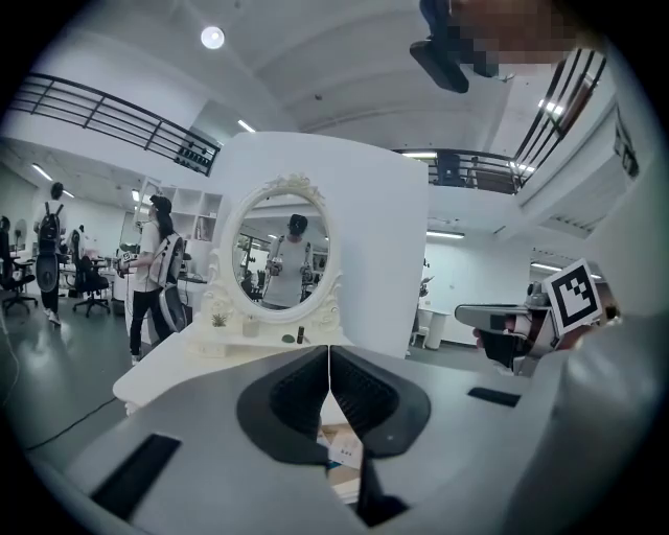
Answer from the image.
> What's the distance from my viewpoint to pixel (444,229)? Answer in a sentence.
The depth is 324.7cm.
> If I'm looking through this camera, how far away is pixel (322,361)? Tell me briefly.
About 9.6cm.
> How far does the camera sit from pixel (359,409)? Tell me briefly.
Approximately 7.3cm.
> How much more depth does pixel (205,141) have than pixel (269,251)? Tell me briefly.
186.4cm farther.
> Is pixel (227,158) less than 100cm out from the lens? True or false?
false
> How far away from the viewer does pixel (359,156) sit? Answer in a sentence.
It's 117.5cm away.
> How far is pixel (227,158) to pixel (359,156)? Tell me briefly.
Best guess: 246.9cm.
